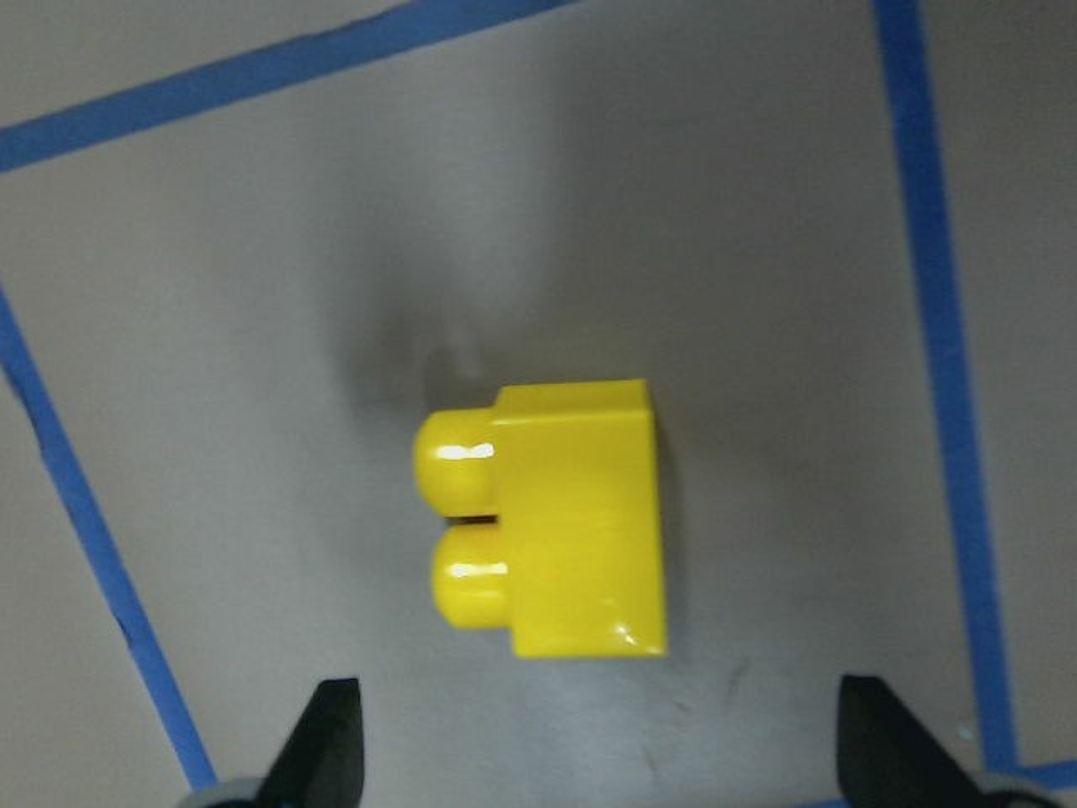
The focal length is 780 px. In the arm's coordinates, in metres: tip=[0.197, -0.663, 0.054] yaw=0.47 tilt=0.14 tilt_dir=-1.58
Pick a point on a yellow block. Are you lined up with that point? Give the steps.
Yellow block: pixel (559, 568)
Going straight down, the gripper lands at: (603, 623)
Offset right in the picture ≈ -0.010 m
Offset up in the picture ≈ 0.013 m
Picture right, in the arm's axes = (cos(yaw), sin(yaw)) = (cos(0.47), sin(0.47)) = (0.892, 0.453)
Picture up, in the arm's axes = (-sin(yaw), cos(yaw)) = (-0.453, 0.892)
Move = offset right · picture right + offset up · picture up = -0.010 · (0.892, 0.453) + 0.013 · (-0.453, 0.892) = (-0.015, 0.007) m
Goal = tip + move = (0.197, -0.663) + (-0.015, 0.007) = (0.182, -0.656) m
Length of the move = √((-0.015)² + 0.007²) = 0.017 m
Lined up (within 0.02 m)? 0.017 < 0.02, so yes
